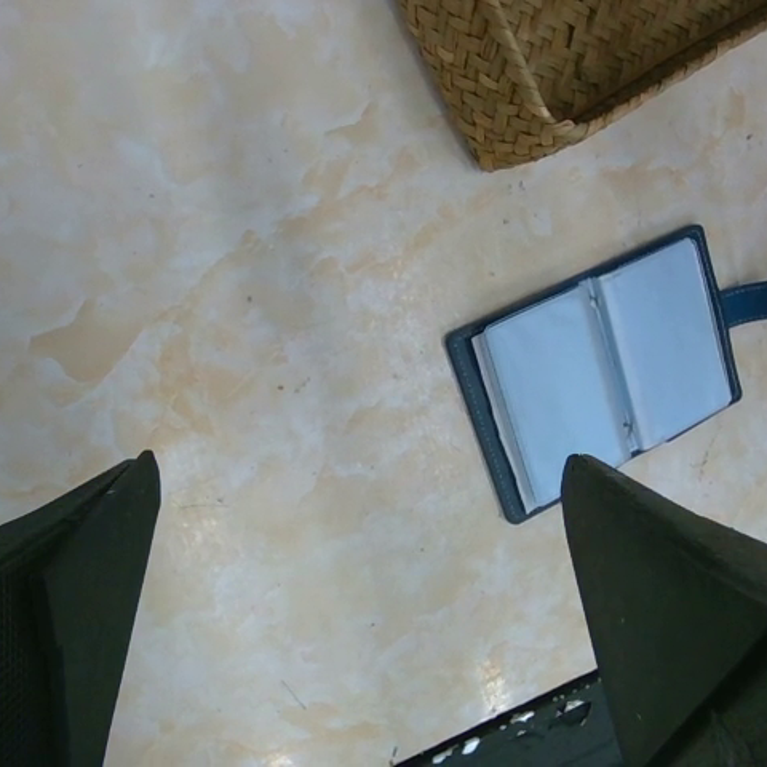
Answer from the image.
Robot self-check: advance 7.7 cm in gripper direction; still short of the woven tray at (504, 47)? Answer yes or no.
Yes
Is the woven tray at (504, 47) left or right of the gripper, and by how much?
0.054 m right
